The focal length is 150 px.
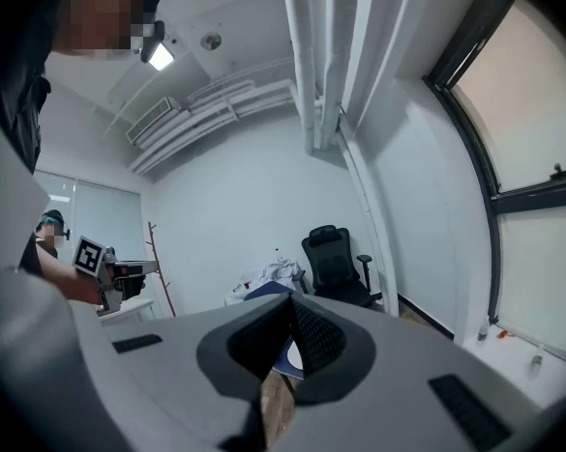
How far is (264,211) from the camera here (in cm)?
169.2

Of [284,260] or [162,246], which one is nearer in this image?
[284,260]

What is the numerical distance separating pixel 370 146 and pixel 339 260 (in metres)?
1.148

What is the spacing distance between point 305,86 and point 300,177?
3.224 ft

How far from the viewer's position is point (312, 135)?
1.275 meters

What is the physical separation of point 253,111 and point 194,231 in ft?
5.674

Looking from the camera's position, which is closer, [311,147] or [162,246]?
[311,147]

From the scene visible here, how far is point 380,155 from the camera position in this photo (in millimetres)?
1000

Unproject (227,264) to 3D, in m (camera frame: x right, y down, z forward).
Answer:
(-0.695, 0.482, 1.761)

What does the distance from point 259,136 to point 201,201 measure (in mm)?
1170

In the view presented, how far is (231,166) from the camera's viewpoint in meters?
1.785

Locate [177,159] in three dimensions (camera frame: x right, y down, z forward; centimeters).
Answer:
(-174.0, -106.1, 198.0)

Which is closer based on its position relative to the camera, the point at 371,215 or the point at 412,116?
the point at 412,116

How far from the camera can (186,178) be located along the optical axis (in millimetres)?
1921

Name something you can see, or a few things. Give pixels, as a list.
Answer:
- cushion [291,356]

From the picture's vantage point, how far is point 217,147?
6.033 ft

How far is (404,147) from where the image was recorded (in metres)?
0.684

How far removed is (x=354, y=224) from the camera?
151.3 cm
